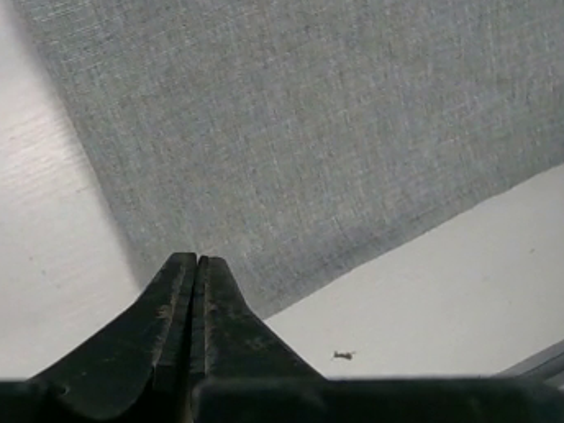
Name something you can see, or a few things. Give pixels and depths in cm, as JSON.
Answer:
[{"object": "cloth", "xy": [350, 9], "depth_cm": 24.3}]

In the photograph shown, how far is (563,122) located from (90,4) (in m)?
0.224

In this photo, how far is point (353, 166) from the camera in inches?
10.88

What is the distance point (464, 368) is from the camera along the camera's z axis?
0.370 m

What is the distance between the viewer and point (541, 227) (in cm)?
34.3

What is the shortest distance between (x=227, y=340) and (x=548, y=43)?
249 mm

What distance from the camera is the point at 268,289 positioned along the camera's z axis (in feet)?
0.944

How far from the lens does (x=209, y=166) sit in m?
0.248

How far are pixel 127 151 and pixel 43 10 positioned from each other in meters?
0.058

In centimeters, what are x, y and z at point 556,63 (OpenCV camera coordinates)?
(12.1, -6.6, 29.4)

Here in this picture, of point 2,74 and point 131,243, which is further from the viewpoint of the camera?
point 131,243

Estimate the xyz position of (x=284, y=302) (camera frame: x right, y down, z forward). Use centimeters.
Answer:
(0.1, 4.2, 29.6)

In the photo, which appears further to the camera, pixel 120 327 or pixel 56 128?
pixel 56 128

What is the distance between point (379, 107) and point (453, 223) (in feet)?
0.266

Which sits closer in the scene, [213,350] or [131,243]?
[213,350]

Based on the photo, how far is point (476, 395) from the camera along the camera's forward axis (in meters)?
0.035

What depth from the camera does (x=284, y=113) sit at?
0.827 feet

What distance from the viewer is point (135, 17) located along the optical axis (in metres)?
0.213
